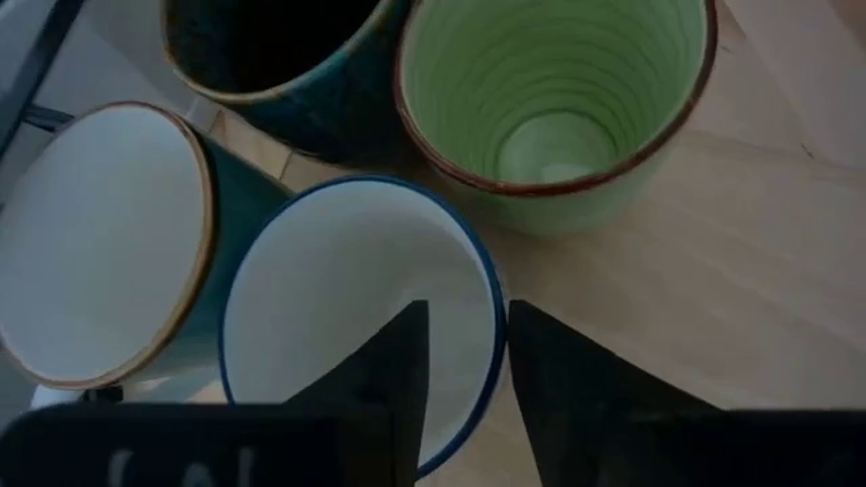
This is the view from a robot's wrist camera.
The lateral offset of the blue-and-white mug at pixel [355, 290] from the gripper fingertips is 4 centimeters to the left.
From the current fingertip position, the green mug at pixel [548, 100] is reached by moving 4 centimeters to the right, 5 centimeters up and 12 centimeters forward.
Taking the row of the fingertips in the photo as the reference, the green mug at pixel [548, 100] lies above it.
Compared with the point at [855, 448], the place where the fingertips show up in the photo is higher.
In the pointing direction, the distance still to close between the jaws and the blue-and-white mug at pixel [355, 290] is 4 centimeters.
